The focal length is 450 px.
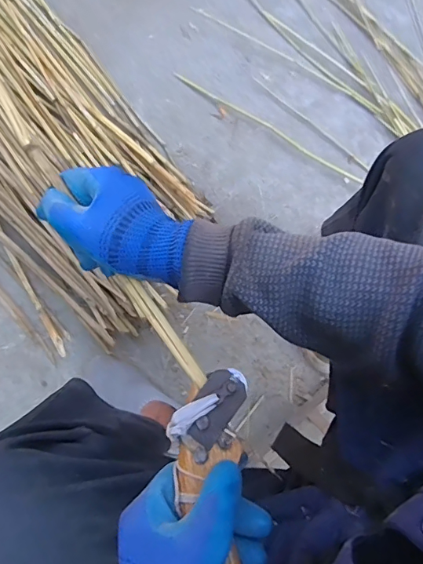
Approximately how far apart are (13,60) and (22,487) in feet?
2.887

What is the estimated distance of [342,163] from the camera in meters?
0.941

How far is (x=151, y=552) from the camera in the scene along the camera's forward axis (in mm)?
279

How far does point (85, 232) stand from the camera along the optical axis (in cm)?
33.2

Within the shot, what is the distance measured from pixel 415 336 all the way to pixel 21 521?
33.4 cm

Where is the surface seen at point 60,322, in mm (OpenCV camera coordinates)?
(-296, 78, 876)

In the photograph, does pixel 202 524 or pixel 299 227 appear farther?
pixel 299 227

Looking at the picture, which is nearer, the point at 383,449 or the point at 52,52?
the point at 383,449

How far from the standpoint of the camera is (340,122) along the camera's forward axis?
0.977 meters

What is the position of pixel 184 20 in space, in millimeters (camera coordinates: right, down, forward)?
(-60, -591, 1007)

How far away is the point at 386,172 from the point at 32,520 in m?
0.471

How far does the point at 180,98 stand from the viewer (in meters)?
0.977

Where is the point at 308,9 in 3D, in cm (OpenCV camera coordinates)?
(21.9, -61.6, 101.4)

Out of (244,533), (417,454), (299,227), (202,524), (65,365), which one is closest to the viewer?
(202,524)

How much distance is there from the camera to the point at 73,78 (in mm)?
949

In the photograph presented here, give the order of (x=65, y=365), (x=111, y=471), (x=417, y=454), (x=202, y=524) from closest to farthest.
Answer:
(x=202, y=524), (x=417, y=454), (x=111, y=471), (x=65, y=365)

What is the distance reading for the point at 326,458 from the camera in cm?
38.6

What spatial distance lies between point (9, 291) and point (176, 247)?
0.670m

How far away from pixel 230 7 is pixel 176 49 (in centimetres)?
17.1

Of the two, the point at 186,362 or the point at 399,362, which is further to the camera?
the point at 186,362

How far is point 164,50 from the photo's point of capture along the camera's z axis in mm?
995

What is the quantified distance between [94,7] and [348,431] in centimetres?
104.0

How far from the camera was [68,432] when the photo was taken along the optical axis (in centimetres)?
45.5
